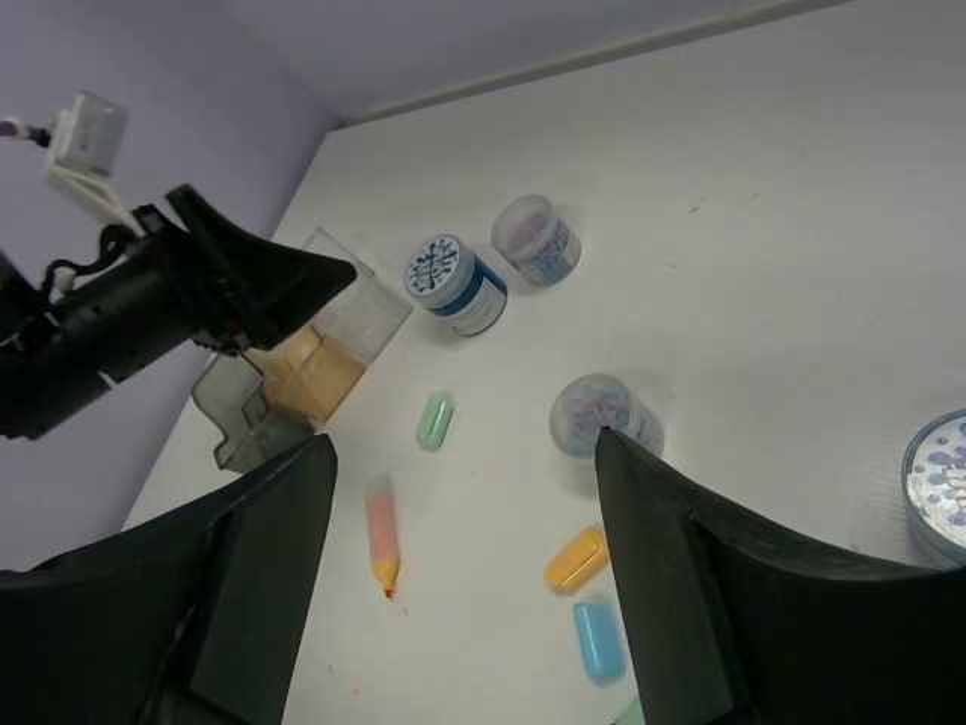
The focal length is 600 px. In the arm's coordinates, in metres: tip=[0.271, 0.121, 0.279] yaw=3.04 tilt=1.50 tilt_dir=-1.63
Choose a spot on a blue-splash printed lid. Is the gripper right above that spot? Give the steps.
Blue-splash printed lid: pixel (933, 464)
Going straight down, the gripper lands at: (741, 625)
Gap right in the image: about 0.107 m
Gap up in the image: about 0.037 m
Image right, in the arm's axes = (cos(yaw), sin(yaw)) = (cos(3.04), sin(3.04)) = (-0.995, 0.101)
Image up, in the arm's axes = (-sin(yaw), cos(yaw)) = (-0.101, -0.995)
Move = gap right * image right + gap up * image up = 0.107 * (-0.995, 0.101) + 0.037 * (-0.101, -0.995) = (-0.110, -0.026) m
Goal = tip + move = (0.271, 0.121) + (-0.110, -0.026) = (0.161, 0.095) m
Distance to move = sqrt((-0.110)^2 + (-0.026)^2) = 0.113 m
Lined up (within 0.02 m)? 0.113 >= 0.02, so no
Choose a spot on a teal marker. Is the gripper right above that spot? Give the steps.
Teal marker: pixel (438, 414)
Going straight down, the gripper lands at: (741, 625)
Gap right in the image: about -0.199 m
Gap up in the image: about 0.189 m
Image right, in the arm's axes = (cos(yaw), sin(yaw)) = (cos(3.04), sin(3.04)) = (-0.995, 0.101)
Image up, in the arm's axes = (-sin(yaw), cos(yaw)) = (-0.101, -0.995)
Move = gap right * image right + gap up * image up = -0.199 * (-0.995, 0.101) + 0.189 * (-0.101, -0.995) = (0.179, -0.208) m
Goal = tip + move = (0.271, 0.121) + (0.179, -0.208) = (0.450, -0.087) m
Distance to move = sqrt(0.179^2 + (-0.208)^2) = 0.274 m
Lined up (within 0.02 m)? 0.274 >= 0.02, so no
